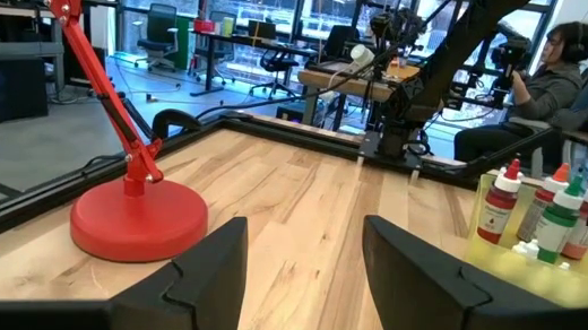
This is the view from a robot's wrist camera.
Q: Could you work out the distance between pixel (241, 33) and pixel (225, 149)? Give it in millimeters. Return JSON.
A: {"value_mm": 3752}
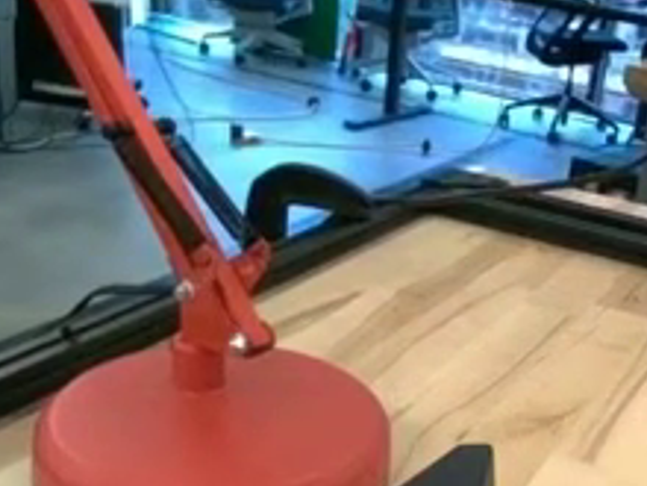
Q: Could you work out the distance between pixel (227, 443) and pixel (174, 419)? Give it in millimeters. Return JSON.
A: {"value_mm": 28}
